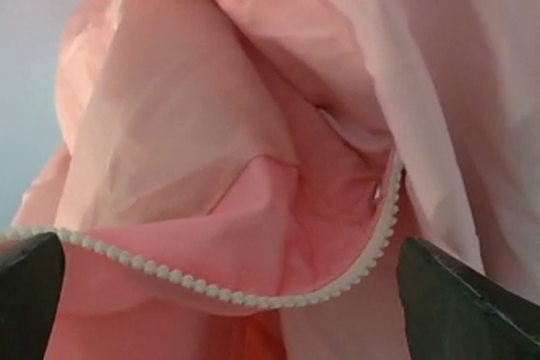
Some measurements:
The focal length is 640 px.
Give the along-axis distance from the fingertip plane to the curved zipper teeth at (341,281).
0.5 inches
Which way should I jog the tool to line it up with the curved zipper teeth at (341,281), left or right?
right
